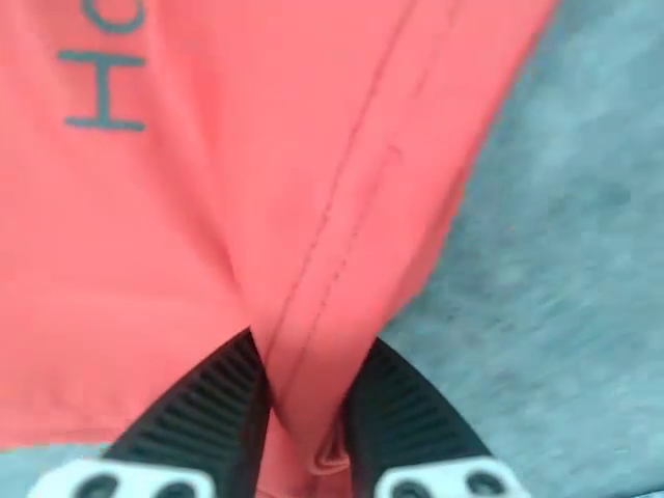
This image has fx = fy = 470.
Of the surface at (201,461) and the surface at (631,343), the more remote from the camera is the surface at (631,343).
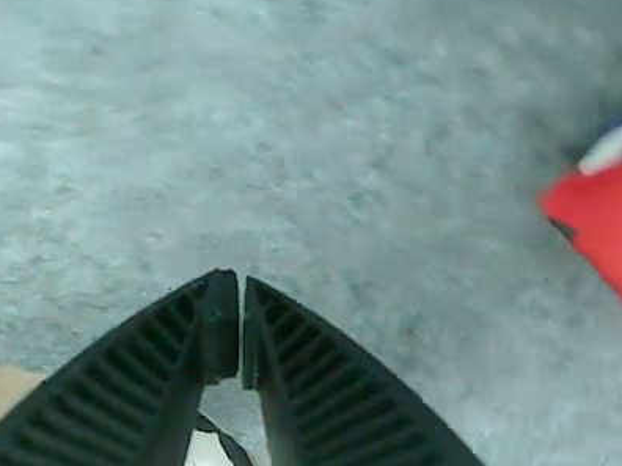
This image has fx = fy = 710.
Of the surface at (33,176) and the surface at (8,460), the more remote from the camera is the surface at (33,176).
